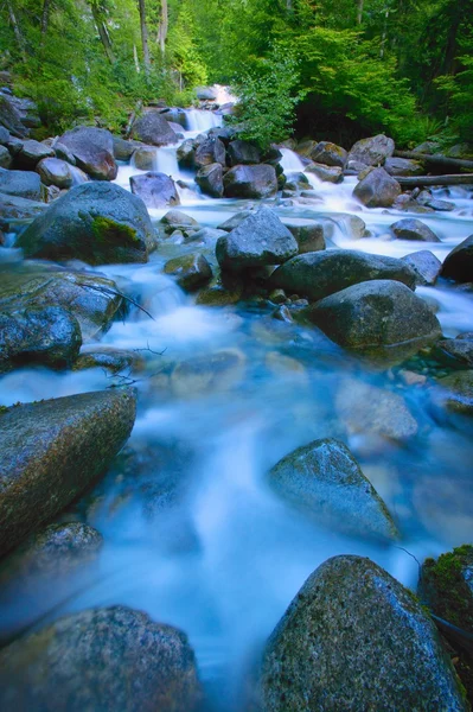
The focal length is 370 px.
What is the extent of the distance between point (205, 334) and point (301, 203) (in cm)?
816

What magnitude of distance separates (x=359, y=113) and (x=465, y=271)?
13522mm

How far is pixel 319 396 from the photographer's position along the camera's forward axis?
3.74m

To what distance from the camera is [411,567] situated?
2088 mm

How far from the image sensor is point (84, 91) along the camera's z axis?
1295 centimetres

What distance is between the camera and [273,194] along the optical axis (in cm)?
1202

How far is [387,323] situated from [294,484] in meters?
2.46

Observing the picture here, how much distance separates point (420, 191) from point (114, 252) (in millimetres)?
11190

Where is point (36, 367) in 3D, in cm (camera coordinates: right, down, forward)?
(-173, 10, 324)

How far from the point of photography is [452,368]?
3.94 meters

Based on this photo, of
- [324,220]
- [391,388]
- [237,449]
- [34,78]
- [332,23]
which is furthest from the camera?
[332,23]

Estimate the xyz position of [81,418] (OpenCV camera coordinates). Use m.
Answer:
(-0.90, 0.36, 2.17)

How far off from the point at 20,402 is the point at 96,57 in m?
17.0

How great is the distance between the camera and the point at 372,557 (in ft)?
6.96

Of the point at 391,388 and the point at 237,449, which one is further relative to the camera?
the point at 391,388

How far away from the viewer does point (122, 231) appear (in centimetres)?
555

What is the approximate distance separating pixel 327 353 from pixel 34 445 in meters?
3.25

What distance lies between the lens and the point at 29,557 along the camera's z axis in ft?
6.01

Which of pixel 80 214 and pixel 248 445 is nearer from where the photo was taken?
pixel 248 445

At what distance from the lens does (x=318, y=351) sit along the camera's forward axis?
4398mm

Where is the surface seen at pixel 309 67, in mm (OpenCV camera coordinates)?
(2969, -11662, 15148)

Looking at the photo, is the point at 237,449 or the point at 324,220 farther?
the point at 324,220

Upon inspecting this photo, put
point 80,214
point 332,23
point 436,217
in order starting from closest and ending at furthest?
point 80,214
point 436,217
point 332,23
